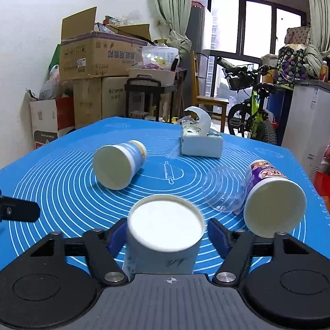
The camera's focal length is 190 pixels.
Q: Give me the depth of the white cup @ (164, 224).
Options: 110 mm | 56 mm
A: 110 mm
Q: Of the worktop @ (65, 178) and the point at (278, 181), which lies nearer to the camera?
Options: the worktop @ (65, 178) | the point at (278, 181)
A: the point at (278, 181)
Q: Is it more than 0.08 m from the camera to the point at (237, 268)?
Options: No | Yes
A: No
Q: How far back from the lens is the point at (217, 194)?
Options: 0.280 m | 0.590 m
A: 0.280 m
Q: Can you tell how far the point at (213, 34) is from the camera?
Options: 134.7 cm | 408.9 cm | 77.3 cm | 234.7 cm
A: 234.7 cm
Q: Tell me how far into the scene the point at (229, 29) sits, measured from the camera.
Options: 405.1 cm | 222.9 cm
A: 222.9 cm
